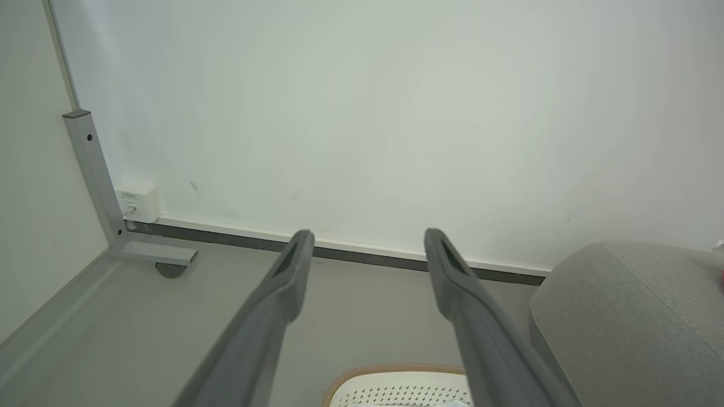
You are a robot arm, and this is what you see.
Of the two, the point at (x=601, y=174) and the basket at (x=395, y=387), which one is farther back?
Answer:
point at (x=601, y=174)
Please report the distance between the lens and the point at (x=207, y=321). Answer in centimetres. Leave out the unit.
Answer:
60.6
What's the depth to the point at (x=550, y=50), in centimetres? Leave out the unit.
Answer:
55.7
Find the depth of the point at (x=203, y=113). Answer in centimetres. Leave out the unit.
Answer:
62.5
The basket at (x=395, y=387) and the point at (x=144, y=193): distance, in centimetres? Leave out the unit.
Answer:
73.7
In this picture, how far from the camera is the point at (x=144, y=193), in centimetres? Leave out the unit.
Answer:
68.5
